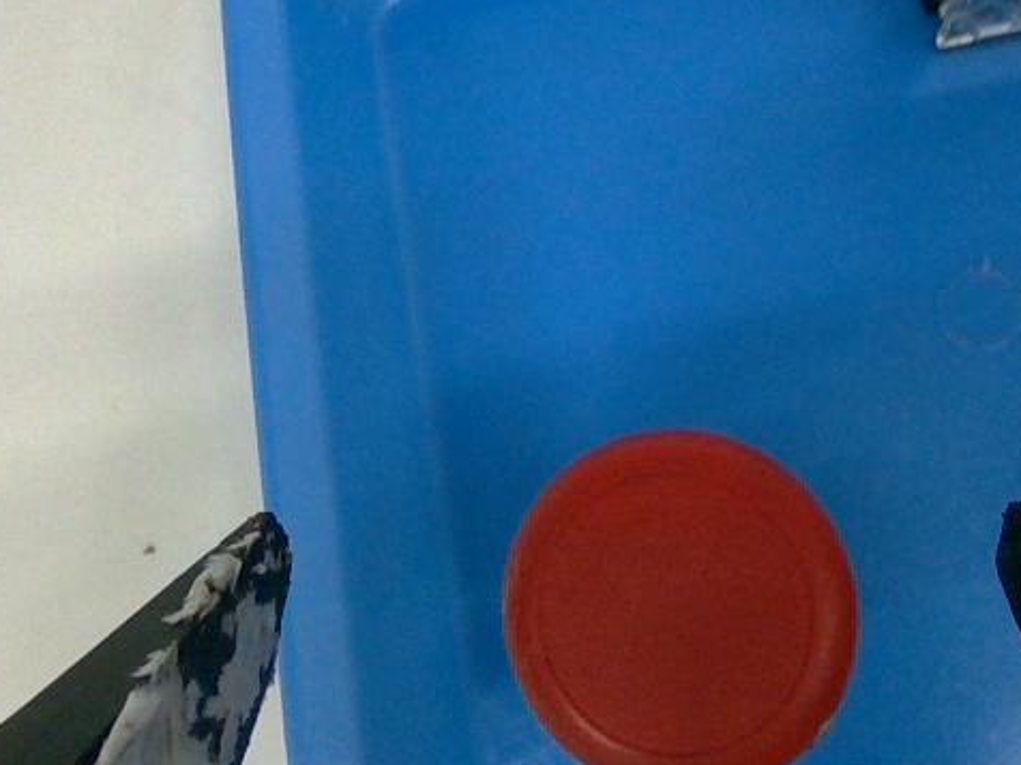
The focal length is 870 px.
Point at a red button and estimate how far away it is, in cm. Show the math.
Location: (678, 609)
Edge pixels: (505, 615), (859, 615)
Size in the image = 859 - 505 = 354 px
Physical size ≈ 3.7 cm
Distance from the camera = focal length × physical size / size in the image = 870 × 3.7 / 354 = 9.1 cm
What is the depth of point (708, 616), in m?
0.089
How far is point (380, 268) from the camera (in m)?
0.173
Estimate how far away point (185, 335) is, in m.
0.187
